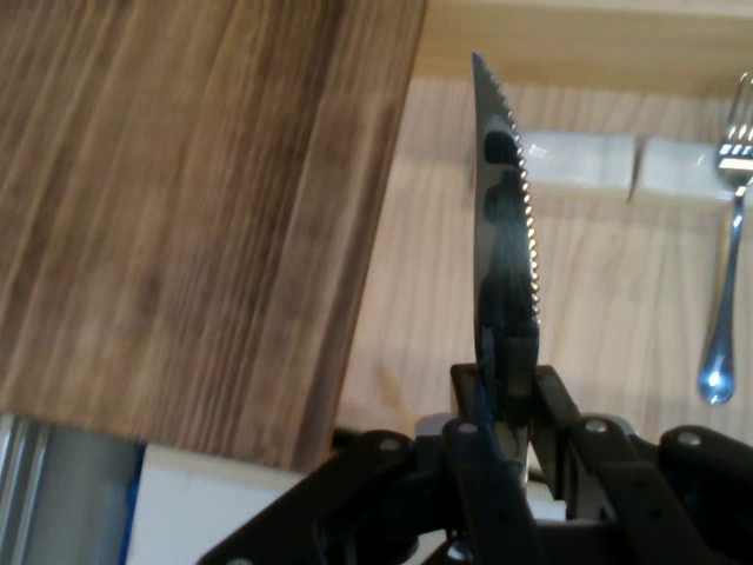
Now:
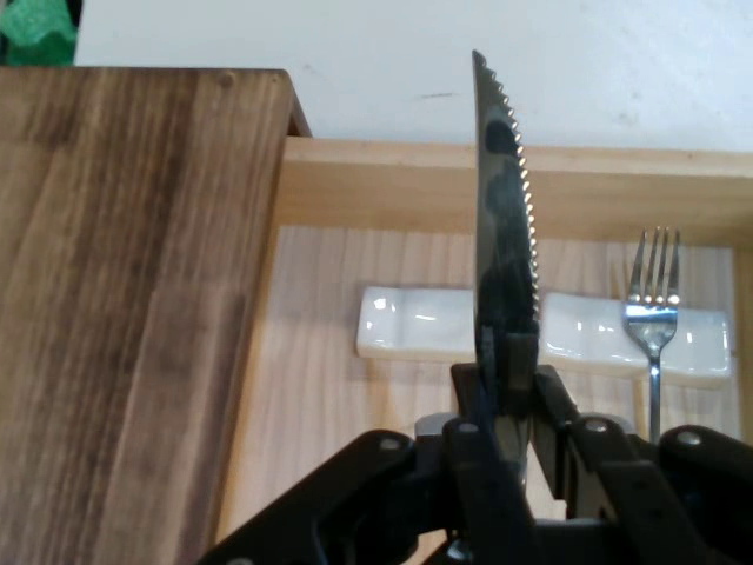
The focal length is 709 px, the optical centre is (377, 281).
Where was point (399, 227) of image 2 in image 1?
[518, 80]
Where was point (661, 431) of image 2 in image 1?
[740, 260]
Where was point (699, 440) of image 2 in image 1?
on the gripper
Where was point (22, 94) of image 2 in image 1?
out of view
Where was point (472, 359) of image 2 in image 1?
[575, 192]
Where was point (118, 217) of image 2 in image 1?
[293, 39]
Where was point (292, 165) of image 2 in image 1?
[436, 5]
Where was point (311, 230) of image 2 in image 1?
[438, 81]
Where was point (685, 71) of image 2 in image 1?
out of view
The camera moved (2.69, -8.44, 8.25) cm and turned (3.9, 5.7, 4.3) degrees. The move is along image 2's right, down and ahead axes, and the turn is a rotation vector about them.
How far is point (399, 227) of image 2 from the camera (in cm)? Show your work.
Same point in image 1: (518, 80)
Lens distortion: small
Without the rotation = (518, 80) rotated by (-3.9, -5.7, -4.3) degrees = (431, 127)
Disparity in y = 127 − 227 = -100 px
Pixels from centre = 127 − 281 = -154 px
Depth = (focal length × move down − pixels from centre × move ahead) / disparity = (709 × (-8.44) − (-154) × 8.25) / (-100) = (-5983.96 − (-1270.5)) / (-100) = -4713.46 / (-100) = 47.1 cm
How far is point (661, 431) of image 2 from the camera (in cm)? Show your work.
Same point in image 1: (740, 260)
Lens distortion: small
Without the rotation = (740, 260) rotated by (-3.9, -5.7, -4.3) degrees = (654, 285)
Disparity in y = 285 − 431 = -146 px
Pixels from centre = 285 − 281 = 4 px
Depth = (focal length × move down − pixels from centre × move ahead) / disparity = (709 × (-8.44) − 4 × 8.25) / (-146) = (-5983.96 − 33) / (-146) = -6016.96 / (-146) = 41.2 cm
